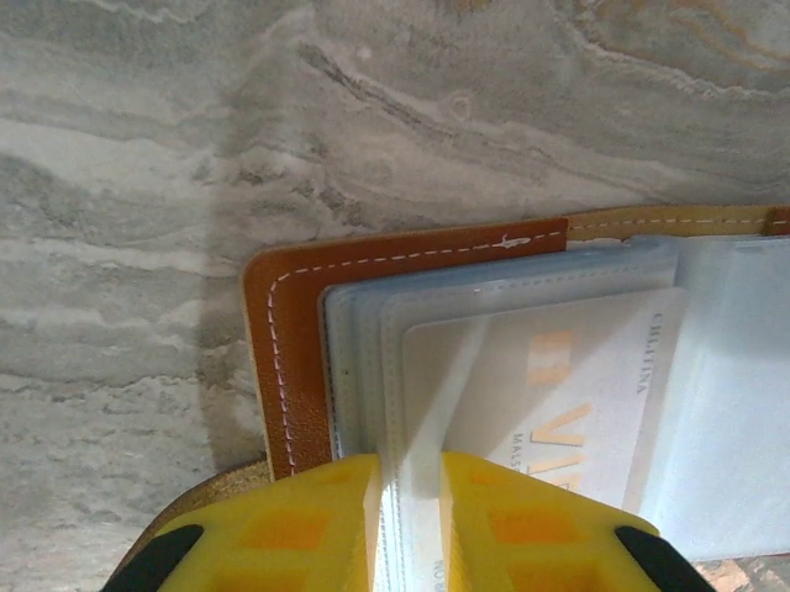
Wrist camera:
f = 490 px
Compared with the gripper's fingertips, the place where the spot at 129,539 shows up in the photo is lower.
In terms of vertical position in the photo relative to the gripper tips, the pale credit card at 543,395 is further up.
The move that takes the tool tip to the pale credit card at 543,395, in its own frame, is 1.0 inches right, 0.6 inches up and 0.2 inches forward.
